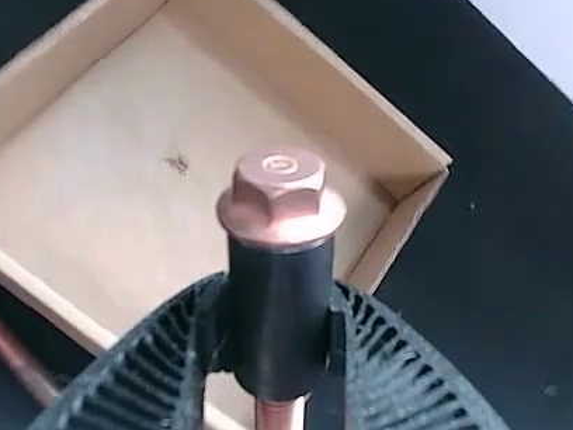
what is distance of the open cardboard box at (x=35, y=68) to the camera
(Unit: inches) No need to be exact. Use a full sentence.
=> The z-distance from the camera to the open cardboard box at (x=35, y=68) is 9 inches.
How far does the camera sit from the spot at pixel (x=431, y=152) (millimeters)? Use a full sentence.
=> The distance between the lens and the spot at pixel (x=431, y=152) is 295 millimeters.
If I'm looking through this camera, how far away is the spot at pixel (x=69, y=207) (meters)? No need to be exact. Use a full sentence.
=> In camera coordinates, the spot at pixel (x=69, y=207) has a depth of 0.26 meters.
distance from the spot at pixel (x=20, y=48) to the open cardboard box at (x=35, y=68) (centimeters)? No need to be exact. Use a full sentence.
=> The real-world distance between the spot at pixel (x=20, y=48) and the open cardboard box at (x=35, y=68) is approximately 6 centimeters.
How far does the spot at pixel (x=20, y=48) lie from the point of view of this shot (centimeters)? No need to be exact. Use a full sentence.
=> In this image, the depth of the spot at pixel (x=20, y=48) is roughly 28 centimeters.
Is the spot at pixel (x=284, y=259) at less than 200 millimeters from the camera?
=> yes
